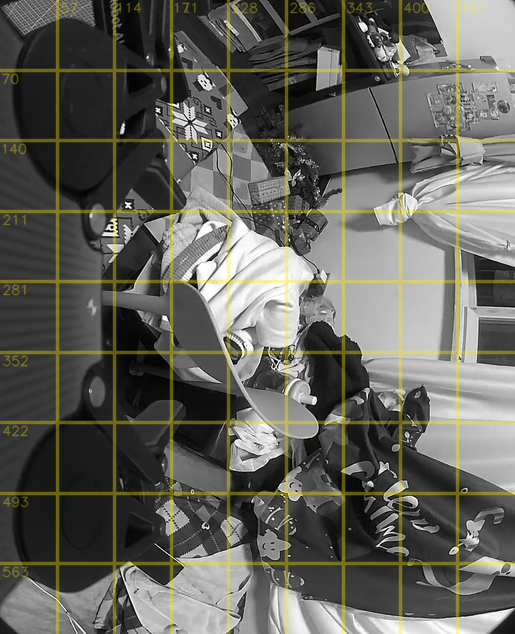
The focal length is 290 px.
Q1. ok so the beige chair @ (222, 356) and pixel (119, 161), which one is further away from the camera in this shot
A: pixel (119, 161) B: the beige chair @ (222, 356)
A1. B

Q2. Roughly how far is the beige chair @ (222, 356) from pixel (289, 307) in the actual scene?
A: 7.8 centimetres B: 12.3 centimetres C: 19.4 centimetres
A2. C

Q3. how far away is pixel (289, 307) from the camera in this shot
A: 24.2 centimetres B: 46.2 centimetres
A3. B

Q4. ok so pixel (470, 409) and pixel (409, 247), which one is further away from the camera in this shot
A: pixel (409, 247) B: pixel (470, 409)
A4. A

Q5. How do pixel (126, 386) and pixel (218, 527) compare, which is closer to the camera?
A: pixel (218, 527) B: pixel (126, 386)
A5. A

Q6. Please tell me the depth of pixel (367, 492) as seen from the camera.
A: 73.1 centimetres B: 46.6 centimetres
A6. B

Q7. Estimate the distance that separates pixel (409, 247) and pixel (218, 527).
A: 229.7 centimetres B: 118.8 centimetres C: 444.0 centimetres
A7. B

